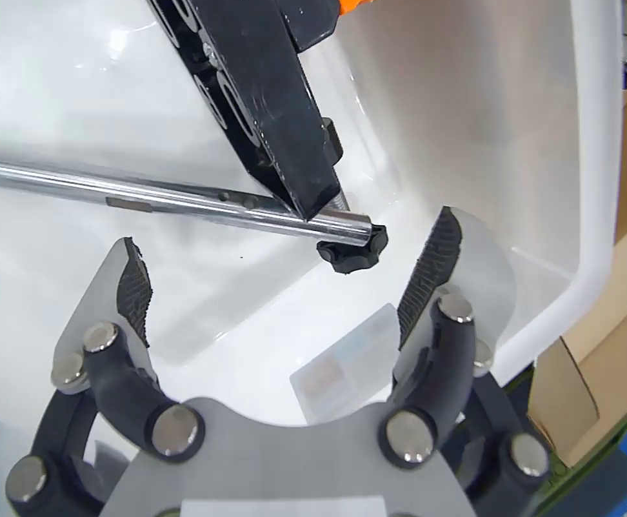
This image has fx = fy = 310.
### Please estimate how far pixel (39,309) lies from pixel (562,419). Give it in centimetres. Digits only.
34.7

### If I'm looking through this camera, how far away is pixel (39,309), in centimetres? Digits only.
13.8

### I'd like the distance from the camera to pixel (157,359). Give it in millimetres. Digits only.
177

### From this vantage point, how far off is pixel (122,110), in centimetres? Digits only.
11.1

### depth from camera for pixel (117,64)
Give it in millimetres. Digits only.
103

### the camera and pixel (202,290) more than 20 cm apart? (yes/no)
No

